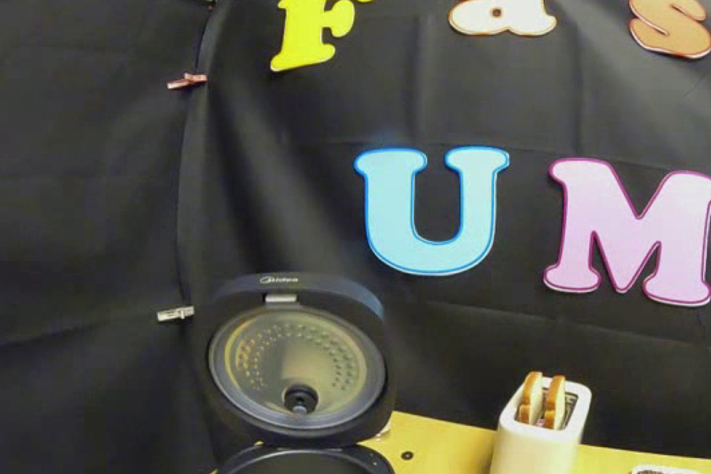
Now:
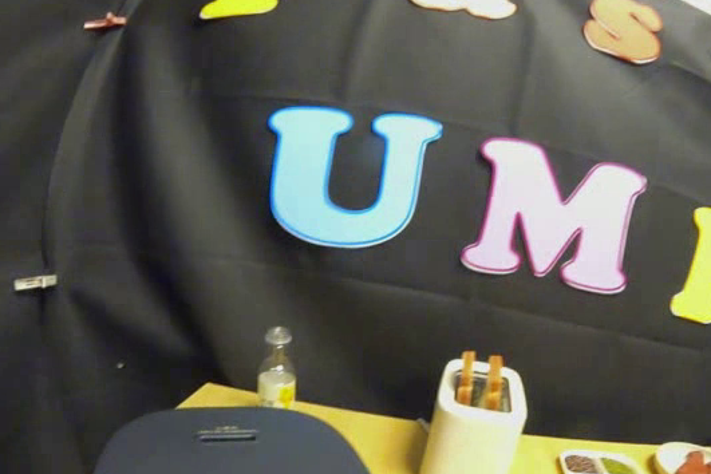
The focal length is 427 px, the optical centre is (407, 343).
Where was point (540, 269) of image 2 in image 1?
[621, 286]
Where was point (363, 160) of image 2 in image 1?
[441, 194]
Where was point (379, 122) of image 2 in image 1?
[451, 157]
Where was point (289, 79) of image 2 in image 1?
[364, 123]
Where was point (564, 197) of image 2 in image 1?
[638, 212]
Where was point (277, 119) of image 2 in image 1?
[361, 163]
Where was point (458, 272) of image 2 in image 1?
[542, 292]
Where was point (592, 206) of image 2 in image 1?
[668, 218]
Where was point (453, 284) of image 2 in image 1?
[538, 304]
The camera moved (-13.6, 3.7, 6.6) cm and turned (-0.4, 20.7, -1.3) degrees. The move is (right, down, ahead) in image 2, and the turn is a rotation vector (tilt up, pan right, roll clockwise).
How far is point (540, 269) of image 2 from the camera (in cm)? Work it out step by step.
Match in image 1: (621, 286)
Lens distortion: too large to triangulate
Depth ≈ 82.2 cm
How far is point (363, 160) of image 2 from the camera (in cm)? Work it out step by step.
Match in image 1: (441, 194)
Lens distortion: too large to triangulate
Depth ≈ 75.1 cm
